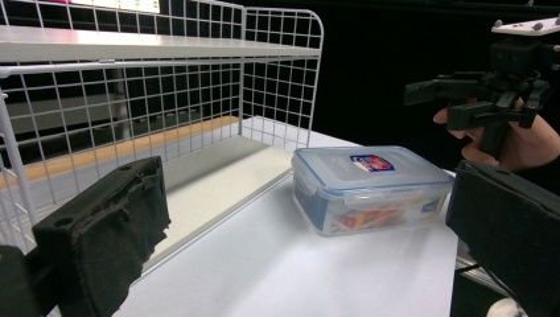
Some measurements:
closer to viewer point (102,271) vs point (528,131)	point (102,271)
lens-to-point (188,145) distance	21.4 inches
nearest pick (point (410,91), point (89,285))	point (89,285)
point (484,255) camera range	3.0 inches
distance camera to point (420,209)	14.2 inches
